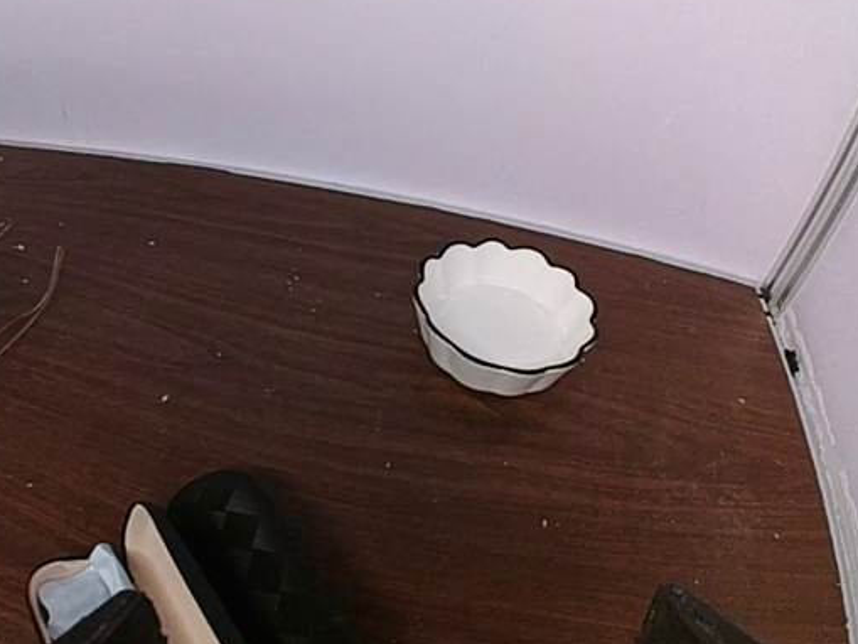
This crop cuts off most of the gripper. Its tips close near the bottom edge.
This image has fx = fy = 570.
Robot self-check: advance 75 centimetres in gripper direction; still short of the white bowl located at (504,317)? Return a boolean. false
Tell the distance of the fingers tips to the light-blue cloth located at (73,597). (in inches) 9.5 inches
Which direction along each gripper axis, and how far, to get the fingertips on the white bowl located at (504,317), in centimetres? right 8.7 centimetres, then down 8.9 centimetres, then forward 34.8 centimetres
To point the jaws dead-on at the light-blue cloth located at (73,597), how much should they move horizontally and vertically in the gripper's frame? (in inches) left 6.6 inches, then down 5.5 inches
